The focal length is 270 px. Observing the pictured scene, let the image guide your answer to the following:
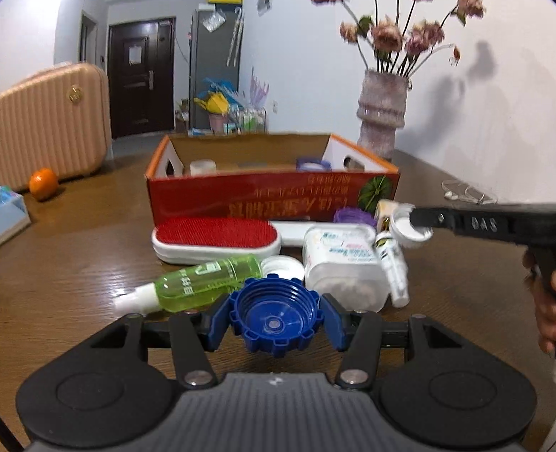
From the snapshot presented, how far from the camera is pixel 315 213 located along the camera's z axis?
340 millimetres

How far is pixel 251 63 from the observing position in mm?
2272

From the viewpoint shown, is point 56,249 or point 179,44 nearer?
point 56,249

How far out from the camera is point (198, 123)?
2885mm

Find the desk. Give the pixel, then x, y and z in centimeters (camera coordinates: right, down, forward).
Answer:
[82, 252], at (-23.0, 3.0, 25.2)

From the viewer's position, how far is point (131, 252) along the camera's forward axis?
0.862 ft

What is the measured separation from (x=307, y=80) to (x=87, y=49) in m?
3.423

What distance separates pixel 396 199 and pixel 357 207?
14.1 cm

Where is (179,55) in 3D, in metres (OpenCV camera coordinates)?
(-1.685, -2.937, 3.665)

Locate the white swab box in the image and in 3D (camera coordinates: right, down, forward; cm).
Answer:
[344, 267], at (5.2, 3.2, 20.4)

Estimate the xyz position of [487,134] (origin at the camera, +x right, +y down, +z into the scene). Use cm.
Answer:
(56.1, -25.0, 52.1)

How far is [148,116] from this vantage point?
13.152 ft

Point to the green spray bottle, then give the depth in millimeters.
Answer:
(193, 283), 196 millimeters

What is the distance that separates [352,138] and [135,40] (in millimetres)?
4390

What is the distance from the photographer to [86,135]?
404mm

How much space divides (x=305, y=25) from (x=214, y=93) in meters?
1.467

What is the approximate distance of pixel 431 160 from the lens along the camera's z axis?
0.733m

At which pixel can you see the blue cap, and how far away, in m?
(275, 318), 0.136 m

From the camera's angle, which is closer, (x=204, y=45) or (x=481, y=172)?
(x=481, y=172)

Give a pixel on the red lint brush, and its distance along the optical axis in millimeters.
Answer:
(214,236), 252 millimeters

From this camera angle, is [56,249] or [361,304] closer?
[361,304]

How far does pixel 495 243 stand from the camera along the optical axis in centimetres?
34.1

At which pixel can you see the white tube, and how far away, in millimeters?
[392, 267], 234 millimeters
